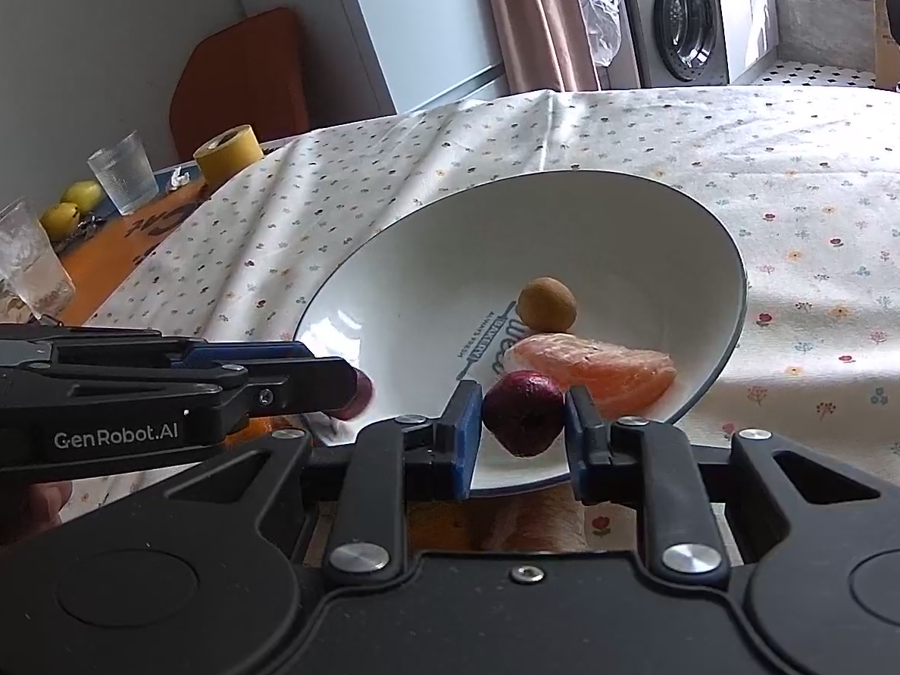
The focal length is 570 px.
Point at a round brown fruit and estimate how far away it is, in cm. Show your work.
Location: (546, 304)
Edge pixels: (516, 306), (576, 304)
Span in pixels = √((576 - 516)² + (306 - 304)²) = 60 px
True span ≈ 2.8 cm
Distance = focal length · true span / span in pixels = 570 · 2.8 / 60 = 26.6 cm
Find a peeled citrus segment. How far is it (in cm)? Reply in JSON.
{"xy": [598, 367], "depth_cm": 21.0}
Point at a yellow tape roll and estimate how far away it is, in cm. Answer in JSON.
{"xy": [229, 151], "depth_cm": 57.5}
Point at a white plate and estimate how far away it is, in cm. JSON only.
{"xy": [388, 289], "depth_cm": 30.3}
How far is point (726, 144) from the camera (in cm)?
38.8
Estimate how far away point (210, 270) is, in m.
0.424
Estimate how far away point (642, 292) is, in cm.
26.6
